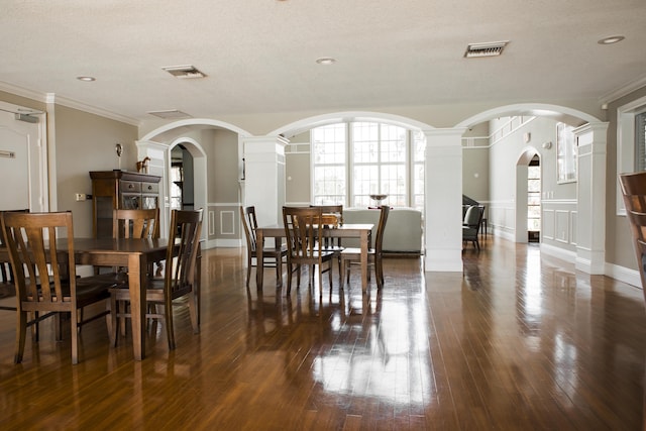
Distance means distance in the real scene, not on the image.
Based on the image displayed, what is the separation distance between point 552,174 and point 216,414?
815 centimetres

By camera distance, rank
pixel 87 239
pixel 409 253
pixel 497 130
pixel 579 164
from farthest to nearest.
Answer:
pixel 497 130
pixel 409 253
pixel 579 164
pixel 87 239

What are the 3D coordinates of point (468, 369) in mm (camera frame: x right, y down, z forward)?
(849, 898, 2623)

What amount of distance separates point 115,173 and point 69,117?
0.93m

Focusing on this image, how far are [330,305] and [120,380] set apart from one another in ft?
7.15

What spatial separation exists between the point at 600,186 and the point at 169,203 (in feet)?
22.4

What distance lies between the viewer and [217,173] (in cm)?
1034

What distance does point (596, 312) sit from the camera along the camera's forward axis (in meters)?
4.00

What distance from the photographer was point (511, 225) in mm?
11031

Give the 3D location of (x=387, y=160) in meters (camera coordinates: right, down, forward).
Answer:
(1.94, -1.65, 13.62)

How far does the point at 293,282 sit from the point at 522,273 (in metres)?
3.17

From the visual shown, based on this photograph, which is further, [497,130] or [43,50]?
[497,130]

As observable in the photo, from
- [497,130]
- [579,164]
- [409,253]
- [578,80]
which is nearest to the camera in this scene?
[578,80]

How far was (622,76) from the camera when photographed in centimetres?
494

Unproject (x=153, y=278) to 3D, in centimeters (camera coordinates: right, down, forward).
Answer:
(-131, 48, 348)

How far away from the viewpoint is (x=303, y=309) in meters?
4.16

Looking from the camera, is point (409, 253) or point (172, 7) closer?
point (172, 7)

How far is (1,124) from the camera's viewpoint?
5086mm

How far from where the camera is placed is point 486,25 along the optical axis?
11.4 ft

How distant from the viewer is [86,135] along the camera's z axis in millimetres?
6312

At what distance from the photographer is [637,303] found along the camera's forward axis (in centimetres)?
437

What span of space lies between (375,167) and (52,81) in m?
9.82

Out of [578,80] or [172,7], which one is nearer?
[172,7]
